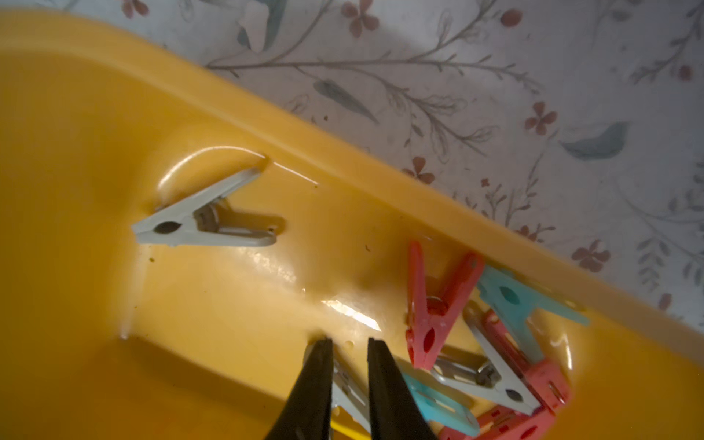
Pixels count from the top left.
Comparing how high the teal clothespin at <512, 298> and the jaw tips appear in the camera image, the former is higher.
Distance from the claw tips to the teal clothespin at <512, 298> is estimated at 75 mm.
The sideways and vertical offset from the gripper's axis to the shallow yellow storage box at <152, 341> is 102 mm left and 23 mm down.
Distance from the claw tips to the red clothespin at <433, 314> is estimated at 41 mm.
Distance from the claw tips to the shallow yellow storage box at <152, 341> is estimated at 107 mm.
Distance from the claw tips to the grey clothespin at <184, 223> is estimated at 83 mm.
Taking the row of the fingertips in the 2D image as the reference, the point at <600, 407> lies below it.
